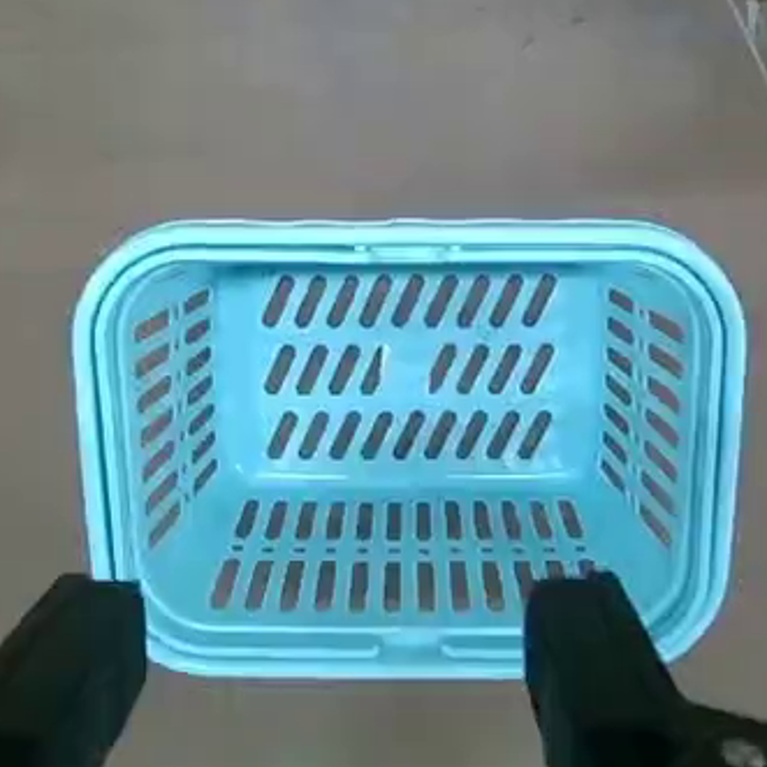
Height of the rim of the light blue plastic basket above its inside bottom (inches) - 7.1in
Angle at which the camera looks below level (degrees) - 74°
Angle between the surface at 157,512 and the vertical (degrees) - 3°
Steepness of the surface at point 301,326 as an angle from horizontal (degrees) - 1°
